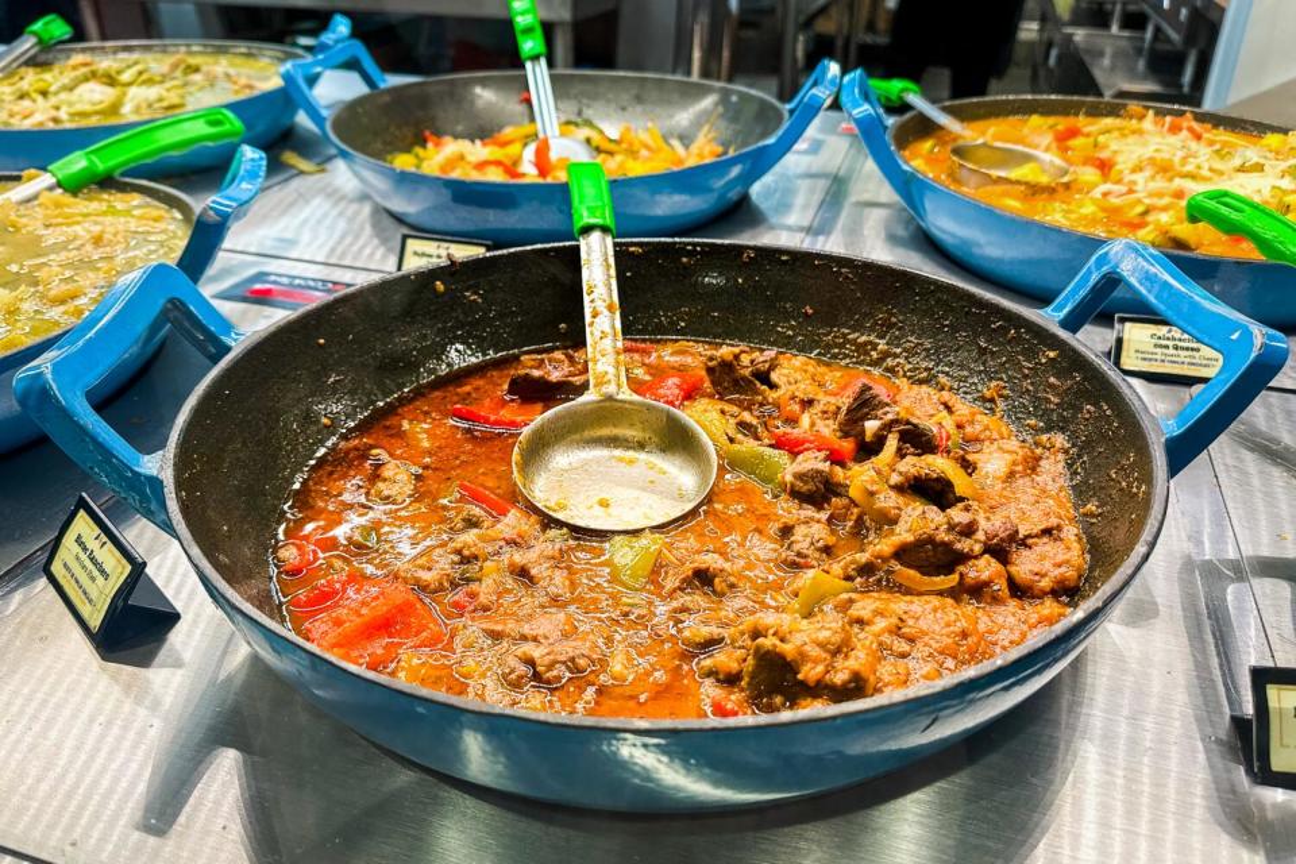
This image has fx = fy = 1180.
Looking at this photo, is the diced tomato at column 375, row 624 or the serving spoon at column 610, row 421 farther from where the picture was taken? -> serving spoon
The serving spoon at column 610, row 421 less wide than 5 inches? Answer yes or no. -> yes
